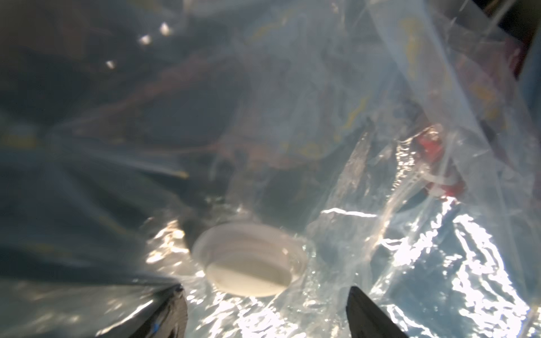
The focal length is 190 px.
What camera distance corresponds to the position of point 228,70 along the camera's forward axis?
0.067 m

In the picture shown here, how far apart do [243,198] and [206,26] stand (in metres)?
0.066

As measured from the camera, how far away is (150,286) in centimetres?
8.8

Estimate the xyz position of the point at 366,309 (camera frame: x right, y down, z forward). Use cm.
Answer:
(4.4, 5.7, 8.5)

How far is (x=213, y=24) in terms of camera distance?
61mm

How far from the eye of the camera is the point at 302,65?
0.258ft

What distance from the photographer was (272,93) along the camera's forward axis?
7.8 centimetres

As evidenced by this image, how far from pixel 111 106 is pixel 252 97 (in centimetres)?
4.6

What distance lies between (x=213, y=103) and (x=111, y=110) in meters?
0.030

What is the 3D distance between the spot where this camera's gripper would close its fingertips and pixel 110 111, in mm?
92

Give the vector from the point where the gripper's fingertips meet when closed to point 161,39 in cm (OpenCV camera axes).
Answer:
(-3.2, -8.8, -3.9)

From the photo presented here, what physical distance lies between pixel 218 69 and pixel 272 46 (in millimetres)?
23

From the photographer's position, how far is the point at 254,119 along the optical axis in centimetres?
7.9

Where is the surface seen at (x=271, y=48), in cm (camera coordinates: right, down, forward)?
(0.1, -4.5, 7.2)

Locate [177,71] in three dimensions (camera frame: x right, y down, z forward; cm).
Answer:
(-2.9, -3.1, 6.1)

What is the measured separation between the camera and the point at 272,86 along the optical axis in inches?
3.03

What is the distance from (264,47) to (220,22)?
17 mm

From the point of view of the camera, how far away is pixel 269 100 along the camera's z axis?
0.258 feet

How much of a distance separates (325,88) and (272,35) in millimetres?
31

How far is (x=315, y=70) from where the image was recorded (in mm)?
81
